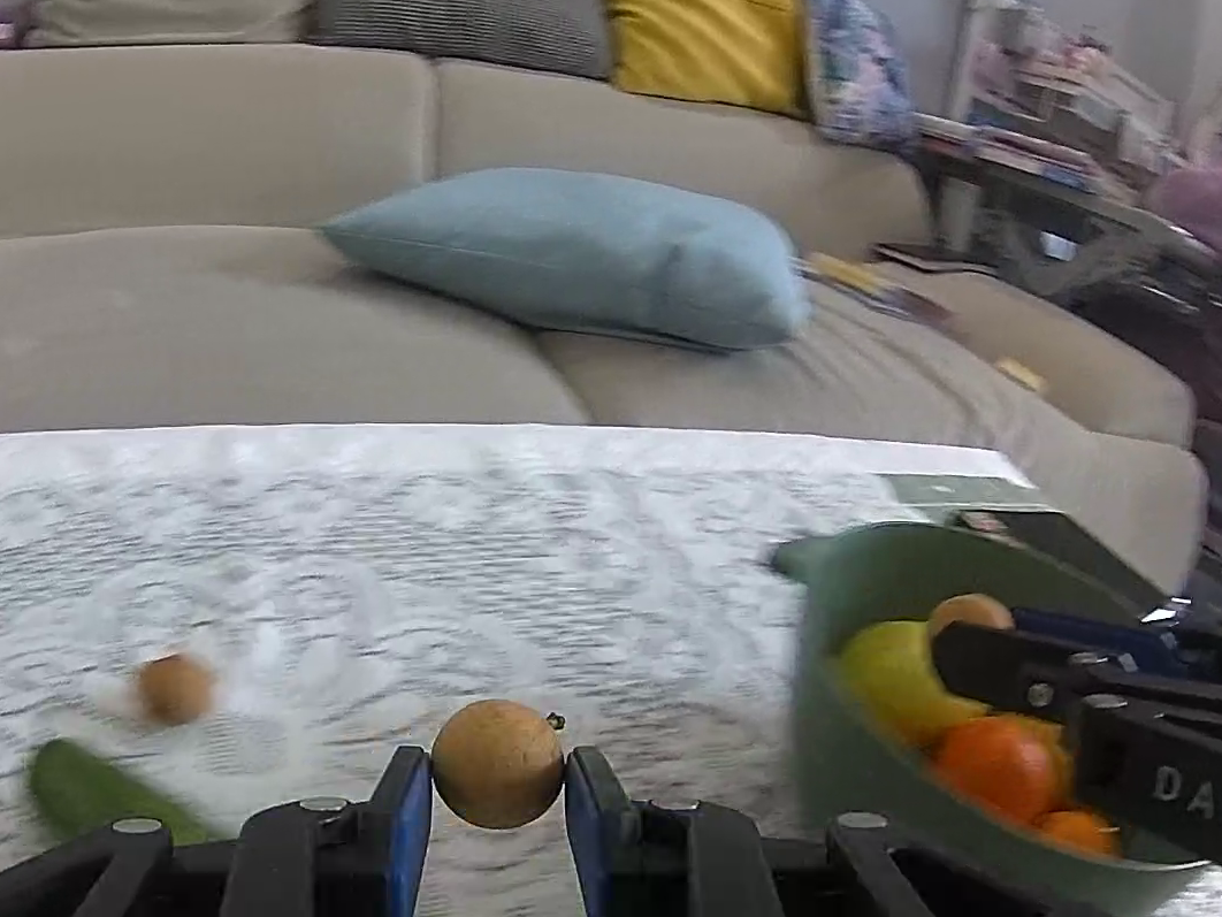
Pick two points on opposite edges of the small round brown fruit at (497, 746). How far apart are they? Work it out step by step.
Actual size ≈ 2.3 cm
Edges: (497, 700), (497, 828)
Apparent size = 828 - 700 = 128 px
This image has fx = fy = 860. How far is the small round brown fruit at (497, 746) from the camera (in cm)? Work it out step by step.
Distance from the camera = focal length × actual size / apparent size = 860 × 2.3 / 128 = 15.5 cm
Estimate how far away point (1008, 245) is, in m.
1.444
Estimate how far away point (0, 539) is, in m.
0.374
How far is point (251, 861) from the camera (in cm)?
8.7
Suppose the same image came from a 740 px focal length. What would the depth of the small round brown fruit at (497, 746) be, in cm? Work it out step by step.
Distance from the camera = focal length × actual size / apparent size = 740 × 2.3 / 128 = 13.3 cm
